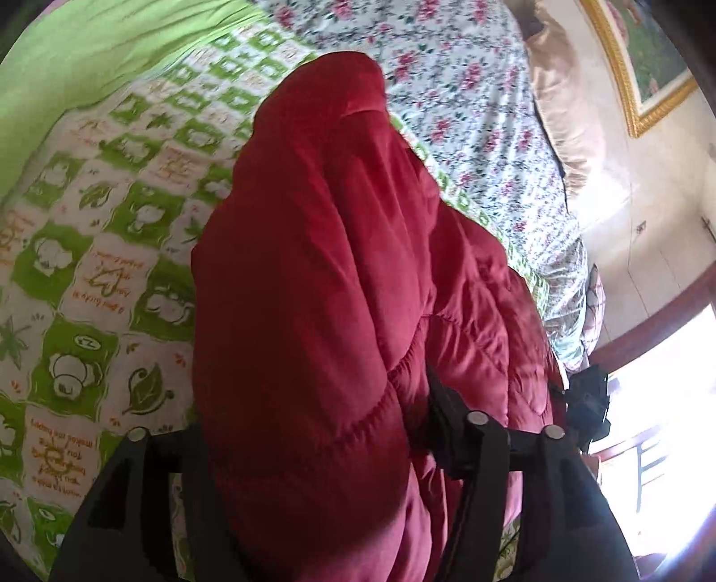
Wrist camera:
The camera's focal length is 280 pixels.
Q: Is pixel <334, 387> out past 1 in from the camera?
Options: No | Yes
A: Yes
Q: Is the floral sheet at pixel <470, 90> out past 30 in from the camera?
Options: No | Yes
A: No
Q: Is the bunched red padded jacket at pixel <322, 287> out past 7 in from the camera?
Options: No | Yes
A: No
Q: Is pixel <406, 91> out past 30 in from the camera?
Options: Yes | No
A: No
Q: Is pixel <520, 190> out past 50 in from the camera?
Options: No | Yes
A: No
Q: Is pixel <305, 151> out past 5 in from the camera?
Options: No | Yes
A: No
